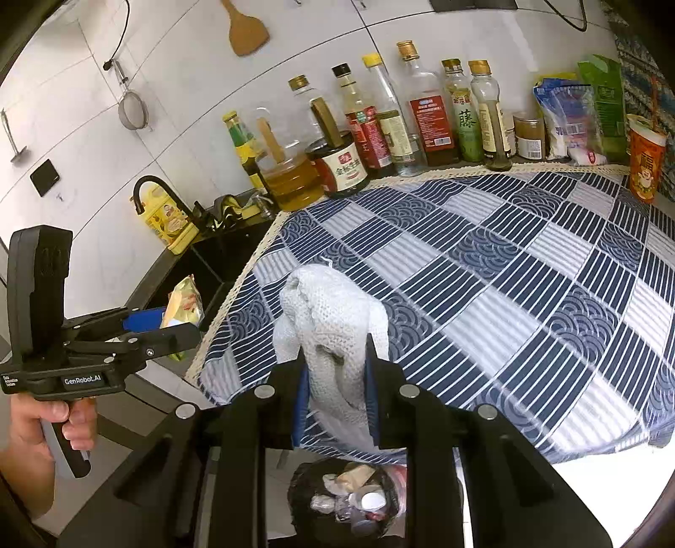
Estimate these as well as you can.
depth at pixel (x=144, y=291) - 65 cm
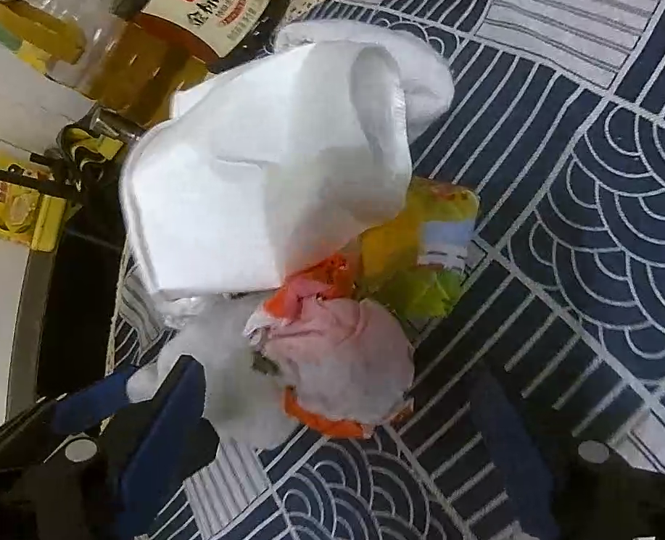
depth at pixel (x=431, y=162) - 18 cm
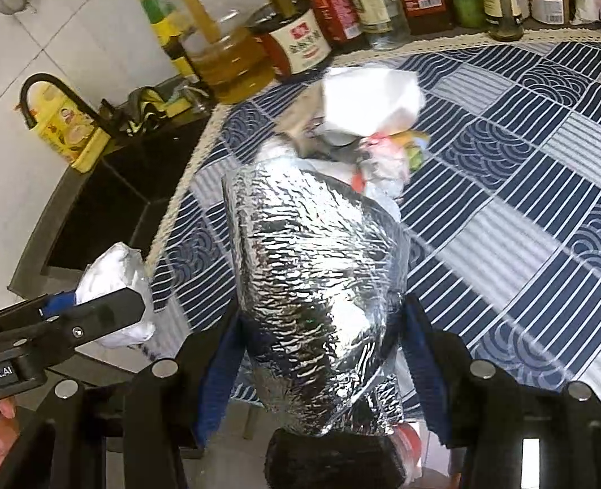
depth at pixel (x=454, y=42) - 38 cm
